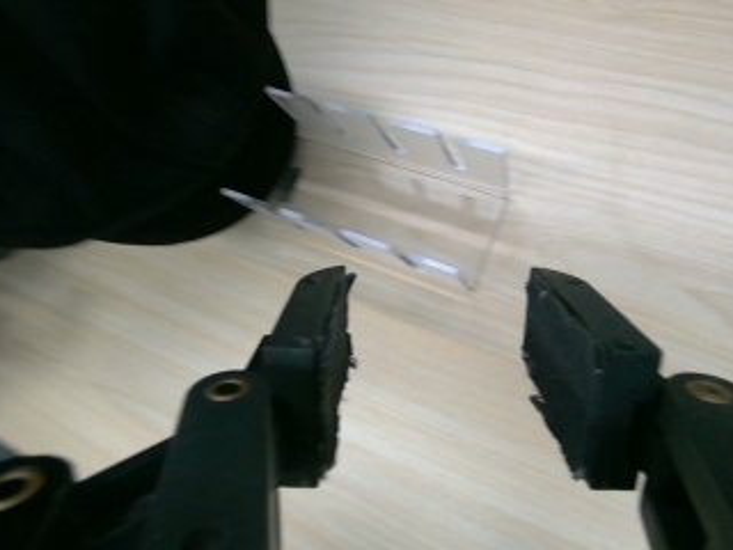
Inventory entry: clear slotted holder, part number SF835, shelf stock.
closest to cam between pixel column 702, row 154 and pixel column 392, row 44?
pixel column 702, row 154
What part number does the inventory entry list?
The entry lists part number SF835.
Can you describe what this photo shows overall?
A robot gripper with two dark jaws reaches over a pale wood-grain surface. Beyond the jaws is a clear plastic holder with slots cut into its two upright sides. A black, fabric-like item fills the upper left corner.
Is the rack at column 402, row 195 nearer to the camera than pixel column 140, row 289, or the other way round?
rack at column 402, row 195
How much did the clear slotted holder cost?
Can't tell from the photo.
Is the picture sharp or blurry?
The picture is somewhat blurry, with soft edges throughout.
